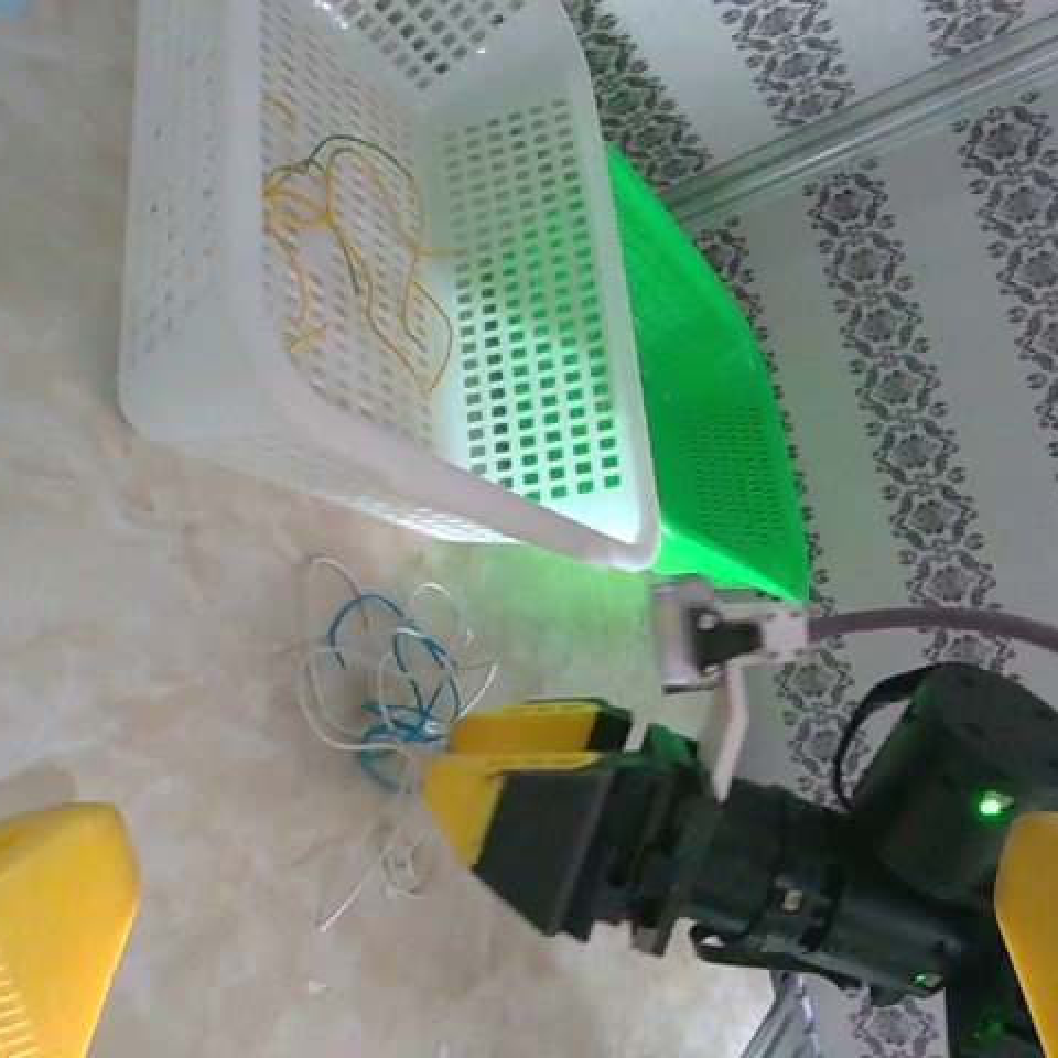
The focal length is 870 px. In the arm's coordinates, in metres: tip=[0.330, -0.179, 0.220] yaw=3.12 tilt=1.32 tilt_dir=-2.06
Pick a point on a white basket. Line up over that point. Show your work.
White basket: at (525, 450)
Spot straight below the gripper: left of the image
Error right in the image ≈ 0.210 m
Error up in the image ≈ 0.265 m
Image right, in the arm's axes = (cos(yaw), sin(yaw)) = (cos(3.12), sin(3.12)) = (-1.000, 0.022)
Image up, in the arm's axes = (-sin(yaw), cos(yaw)) = (-0.022, -1.000)
Move = error right · image right + error up · image up = 0.210 · (-1.000, 0.022) + 0.265 · (-0.022, -1.000) = (-0.216, -0.260) m
New position = tip + move = (0.330, -0.179) + (-0.216, -0.260) = (0.114, -0.439) m
Length of the move = √((-0.216)² + (-0.260)²) = 0.338 m
Already lined up (within 0.02 m)? 0.338 ≥ 0.02, so no
